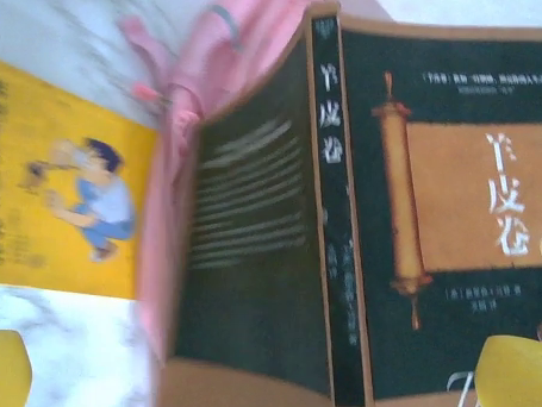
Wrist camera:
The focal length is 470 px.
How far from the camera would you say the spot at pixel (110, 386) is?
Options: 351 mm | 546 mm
351 mm
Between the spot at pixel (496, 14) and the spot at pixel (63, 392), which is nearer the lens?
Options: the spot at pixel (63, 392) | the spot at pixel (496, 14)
the spot at pixel (63, 392)
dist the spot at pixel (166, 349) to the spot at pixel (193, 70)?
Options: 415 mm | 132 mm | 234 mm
234 mm
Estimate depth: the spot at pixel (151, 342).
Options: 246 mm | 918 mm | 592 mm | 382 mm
382 mm
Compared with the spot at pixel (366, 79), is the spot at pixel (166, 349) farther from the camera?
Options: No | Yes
Yes
